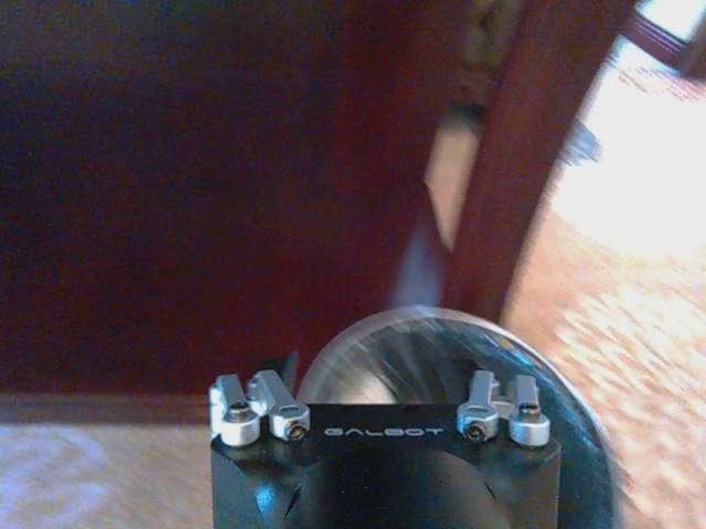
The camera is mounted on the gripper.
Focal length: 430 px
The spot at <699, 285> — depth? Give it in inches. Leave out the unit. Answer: 33.3
